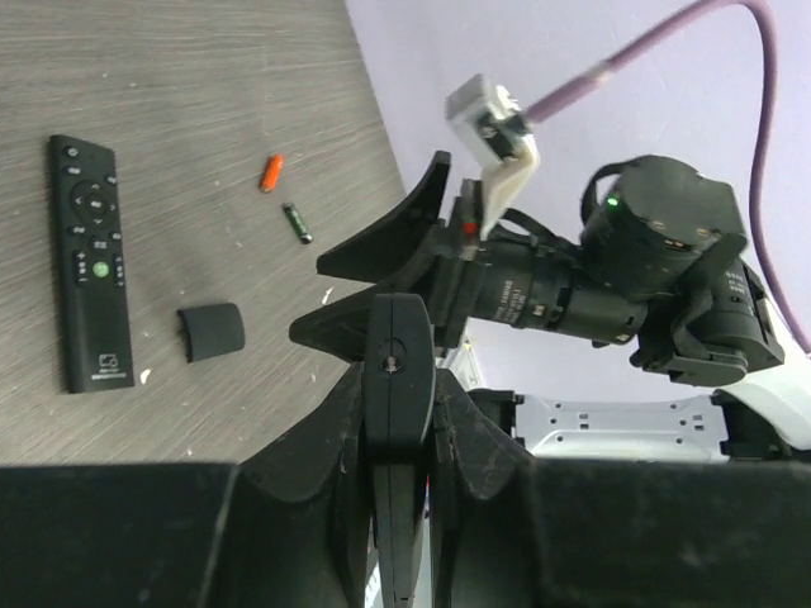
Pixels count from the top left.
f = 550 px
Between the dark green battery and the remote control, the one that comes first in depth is the remote control.
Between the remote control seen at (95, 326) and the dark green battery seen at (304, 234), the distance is 24.9 centimeters.
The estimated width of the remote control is 3.6 centimeters.
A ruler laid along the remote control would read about 14.9 centimeters.
